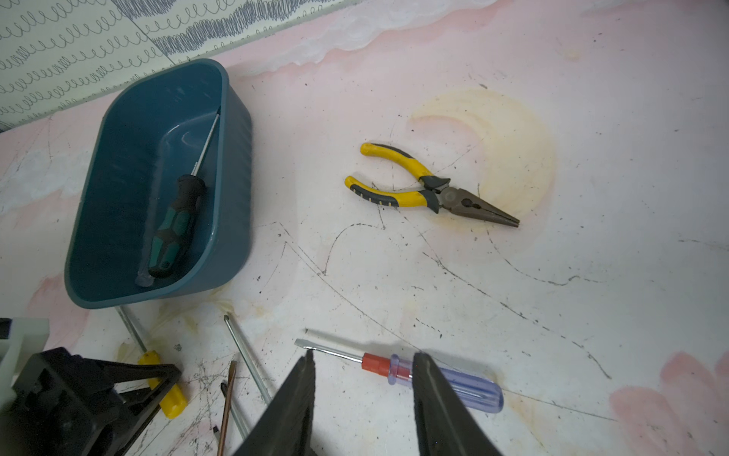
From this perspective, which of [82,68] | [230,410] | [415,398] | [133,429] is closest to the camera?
[415,398]

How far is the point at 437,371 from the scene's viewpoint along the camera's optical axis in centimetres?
8.2

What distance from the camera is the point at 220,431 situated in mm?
219

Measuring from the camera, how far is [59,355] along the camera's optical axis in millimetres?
166

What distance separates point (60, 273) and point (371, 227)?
0.409m

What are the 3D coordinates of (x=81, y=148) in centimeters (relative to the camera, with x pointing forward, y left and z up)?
(39.8, 43.7, 10.8)

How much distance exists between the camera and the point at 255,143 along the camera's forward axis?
32.2 centimetres

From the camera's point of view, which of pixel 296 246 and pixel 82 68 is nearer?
pixel 296 246

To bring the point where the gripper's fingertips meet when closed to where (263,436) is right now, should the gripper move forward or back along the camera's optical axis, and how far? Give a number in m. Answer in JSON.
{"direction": "back", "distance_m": 0.036}

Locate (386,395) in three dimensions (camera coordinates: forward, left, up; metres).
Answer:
(0.209, -0.021, -0.131)

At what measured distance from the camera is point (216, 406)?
23.6cm

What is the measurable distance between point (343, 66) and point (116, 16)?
34.2 centimetres

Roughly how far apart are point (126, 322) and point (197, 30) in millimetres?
397

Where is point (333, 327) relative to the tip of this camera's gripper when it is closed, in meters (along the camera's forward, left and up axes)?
(0.139, 0.026, -0.038)

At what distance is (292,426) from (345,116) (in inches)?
11.42

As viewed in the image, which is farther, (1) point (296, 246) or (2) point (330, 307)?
(1) point (296, 246)

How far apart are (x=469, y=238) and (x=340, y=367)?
6.16 inches

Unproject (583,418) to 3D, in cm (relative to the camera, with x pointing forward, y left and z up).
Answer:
(17.8, -15.6, -12.7)

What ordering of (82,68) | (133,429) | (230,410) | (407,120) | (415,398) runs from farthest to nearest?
(82,68)
(407,120)
(230,410)
(133,429)
(415,398)

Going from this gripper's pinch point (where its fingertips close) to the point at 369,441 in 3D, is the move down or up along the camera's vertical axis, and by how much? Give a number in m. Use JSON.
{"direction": "down", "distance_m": 0.111}

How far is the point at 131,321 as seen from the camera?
0.284 metres

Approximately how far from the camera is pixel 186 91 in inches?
12.44

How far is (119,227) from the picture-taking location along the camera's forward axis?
285 mm

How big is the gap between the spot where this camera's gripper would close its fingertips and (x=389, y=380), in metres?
0.122

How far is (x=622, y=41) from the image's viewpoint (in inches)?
10.02

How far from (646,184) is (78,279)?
0.509 m

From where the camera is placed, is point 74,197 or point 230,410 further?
point 74,197
